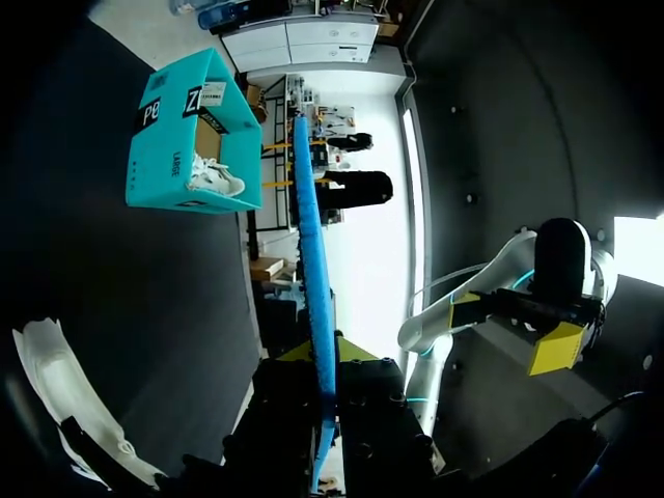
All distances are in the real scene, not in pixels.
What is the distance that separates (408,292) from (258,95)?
382.8cm

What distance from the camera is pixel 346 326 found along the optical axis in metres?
3.38

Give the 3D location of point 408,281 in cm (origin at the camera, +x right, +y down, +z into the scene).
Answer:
(126.8, 44.2, 338.0)

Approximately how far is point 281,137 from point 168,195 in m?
3.30

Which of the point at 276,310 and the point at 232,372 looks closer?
the point at 232,372

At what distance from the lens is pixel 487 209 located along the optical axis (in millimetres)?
2357

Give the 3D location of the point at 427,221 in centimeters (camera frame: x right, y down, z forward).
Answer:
(139.7, -46.9, 288.5)

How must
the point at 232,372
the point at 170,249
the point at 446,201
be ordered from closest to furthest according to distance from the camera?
the point at 170,249 < the point at 232,372 < the point at 446,201

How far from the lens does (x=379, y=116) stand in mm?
3072

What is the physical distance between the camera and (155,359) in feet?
0.92

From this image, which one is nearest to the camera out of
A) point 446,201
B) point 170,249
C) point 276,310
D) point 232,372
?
point 170,249

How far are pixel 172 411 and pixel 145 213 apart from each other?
40.3cm

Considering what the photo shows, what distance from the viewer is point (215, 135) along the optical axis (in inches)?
22.08

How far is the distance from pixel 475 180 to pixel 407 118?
4.513ft

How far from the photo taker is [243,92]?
2.25 meters

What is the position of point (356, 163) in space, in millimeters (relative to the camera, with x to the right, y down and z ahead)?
(401, -1384, 3120)

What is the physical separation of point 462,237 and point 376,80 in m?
2.82

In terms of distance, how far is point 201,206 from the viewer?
43.5 cm

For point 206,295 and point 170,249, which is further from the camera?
point 206,295

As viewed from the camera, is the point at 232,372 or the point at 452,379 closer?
the point at 232,372

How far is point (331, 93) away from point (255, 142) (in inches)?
130.05

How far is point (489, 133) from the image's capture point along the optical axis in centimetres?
195.6

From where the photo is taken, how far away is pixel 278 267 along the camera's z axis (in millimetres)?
2898
